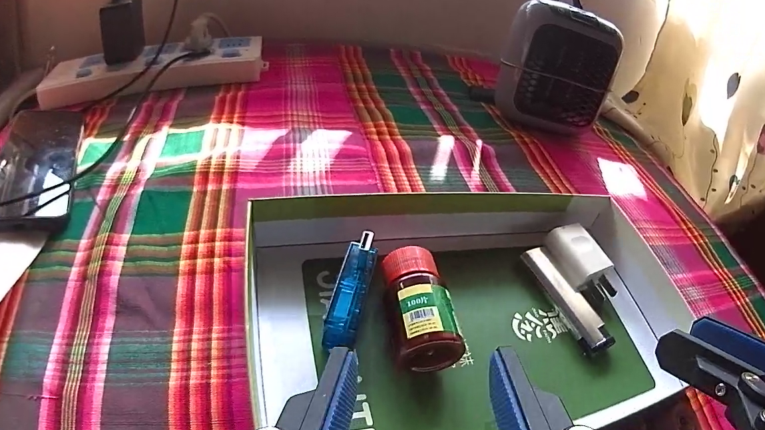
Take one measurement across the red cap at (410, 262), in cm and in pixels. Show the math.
Actual size ≈ 2.6 cm
Edge pixels: (381, 268), (432, 258)
Apparent size = √((432 - 381)² + (268 - 258)²) = 52 px
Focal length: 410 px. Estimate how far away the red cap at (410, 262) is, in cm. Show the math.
Distance from the camera = focal length · actual size / apparent size = 410 · 2.6 / 52 = 20.5 cm
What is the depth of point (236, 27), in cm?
41.2
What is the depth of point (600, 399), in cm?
19.9
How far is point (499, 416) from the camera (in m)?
0.105
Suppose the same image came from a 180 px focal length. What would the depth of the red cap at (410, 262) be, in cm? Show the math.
Distance from the camera = focal length · actual size / apparent size = 180 · 2.6 / 52 = 9.0 cm
